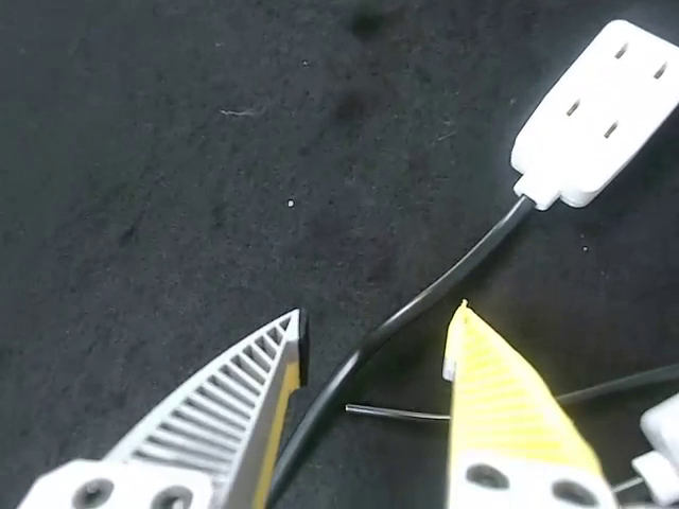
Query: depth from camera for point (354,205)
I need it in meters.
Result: Roughly 0.17 m
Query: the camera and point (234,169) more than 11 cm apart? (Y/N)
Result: Y
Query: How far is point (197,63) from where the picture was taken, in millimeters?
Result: Roughly 202 mm
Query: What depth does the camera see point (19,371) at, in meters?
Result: Roughly 0.18 m
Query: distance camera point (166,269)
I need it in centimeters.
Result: Roughly 18 cm
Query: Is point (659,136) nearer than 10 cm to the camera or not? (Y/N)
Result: N
